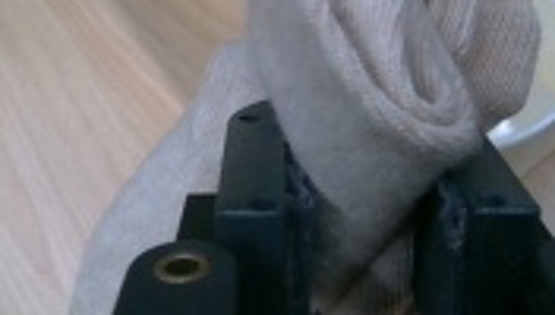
| sensor-to-point at [354, 269] distance (centimetres) | 9.2 |
| sensor-to-point at [64, 272] distance (centimetres) | 24.2 |
| the rolled beige knit sock at pixel [376, 45] z-depth (centimetres) | 7.6 |
